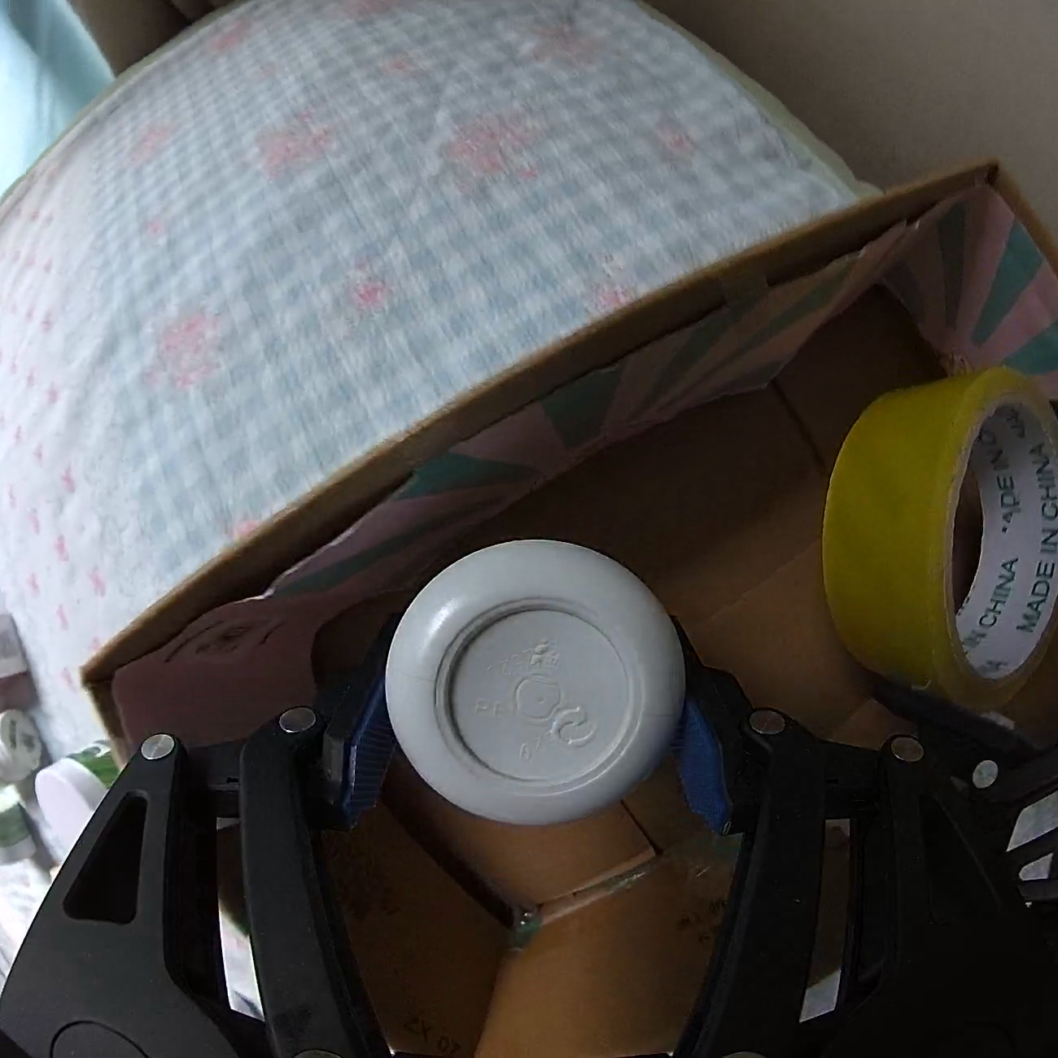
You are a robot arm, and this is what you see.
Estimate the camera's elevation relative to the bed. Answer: The camera is at 17.9 centimeters.
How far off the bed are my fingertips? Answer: The tips are 4.6 centimeters up.
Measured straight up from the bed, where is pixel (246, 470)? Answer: It's 0.0 centimeters up.
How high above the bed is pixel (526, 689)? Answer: It's 8.8 centimeters up.
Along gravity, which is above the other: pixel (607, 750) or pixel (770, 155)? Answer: Pixel (607, 750) is higher.
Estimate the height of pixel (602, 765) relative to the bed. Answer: It's 9.0 centimeters up.
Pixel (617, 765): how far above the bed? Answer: Its height is 9.1 centimeters.
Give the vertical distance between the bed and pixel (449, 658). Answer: It's 8.9 centimeters up.
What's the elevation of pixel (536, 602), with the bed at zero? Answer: Its height is 8.7 centimeters.
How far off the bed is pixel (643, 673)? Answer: It's 8.8 centimeters up.
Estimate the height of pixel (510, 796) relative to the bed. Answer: It's 9.3 centimeters up.
